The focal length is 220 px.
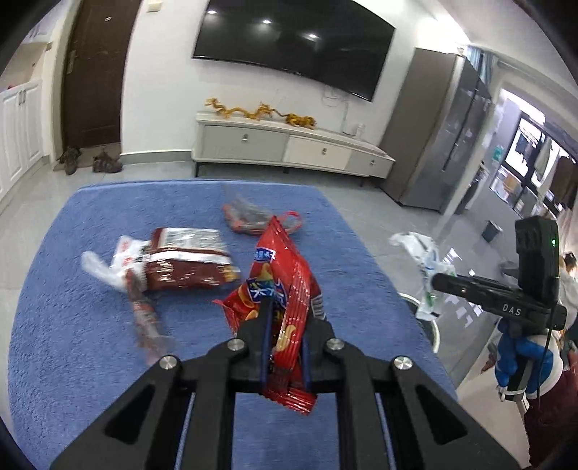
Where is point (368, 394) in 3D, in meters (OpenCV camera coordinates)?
(0.024, 0.043, 0.050)

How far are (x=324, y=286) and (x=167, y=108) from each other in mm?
1641

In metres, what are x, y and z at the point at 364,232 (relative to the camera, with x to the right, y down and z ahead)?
(0.516, -0.073, 1.380)

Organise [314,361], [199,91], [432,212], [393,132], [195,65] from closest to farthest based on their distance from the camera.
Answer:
[314,361]
[195,65]
[199,91]
[393,132]
[432,212]

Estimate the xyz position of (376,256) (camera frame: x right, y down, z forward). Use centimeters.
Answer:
(52.9, 7.7, 120.6)

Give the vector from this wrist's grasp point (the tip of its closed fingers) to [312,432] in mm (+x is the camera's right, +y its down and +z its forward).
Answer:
(28, 152, 29)

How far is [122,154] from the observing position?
4.210 feet

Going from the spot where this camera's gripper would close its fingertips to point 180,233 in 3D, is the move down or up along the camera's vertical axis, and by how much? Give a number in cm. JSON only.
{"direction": "up", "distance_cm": 4.7}

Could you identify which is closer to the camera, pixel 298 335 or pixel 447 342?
pixel 298 335

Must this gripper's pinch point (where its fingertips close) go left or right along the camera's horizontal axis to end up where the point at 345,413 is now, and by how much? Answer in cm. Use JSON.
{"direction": "right", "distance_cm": 1.7}

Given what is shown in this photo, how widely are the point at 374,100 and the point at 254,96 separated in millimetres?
1167

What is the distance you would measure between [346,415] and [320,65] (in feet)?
6.246

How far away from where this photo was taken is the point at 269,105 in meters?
1.472

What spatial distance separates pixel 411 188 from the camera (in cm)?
181.9

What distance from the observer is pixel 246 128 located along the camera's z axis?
1.284 m

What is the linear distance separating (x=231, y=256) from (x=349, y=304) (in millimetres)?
182

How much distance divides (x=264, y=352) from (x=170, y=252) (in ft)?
0.669

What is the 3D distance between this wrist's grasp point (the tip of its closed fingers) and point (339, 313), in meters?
0.182

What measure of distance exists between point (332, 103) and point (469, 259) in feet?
6.470

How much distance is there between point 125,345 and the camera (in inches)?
6.76

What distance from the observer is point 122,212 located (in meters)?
0.312

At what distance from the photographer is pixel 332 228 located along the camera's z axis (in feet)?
1.431

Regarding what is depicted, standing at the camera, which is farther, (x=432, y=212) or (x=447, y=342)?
(x=432, y=212)

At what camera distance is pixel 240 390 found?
6.3 centimetres

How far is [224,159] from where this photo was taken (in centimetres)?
138.0

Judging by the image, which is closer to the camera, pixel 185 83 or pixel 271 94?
pixel 185 83

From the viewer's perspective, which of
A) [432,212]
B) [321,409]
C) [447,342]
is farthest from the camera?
[432,212]
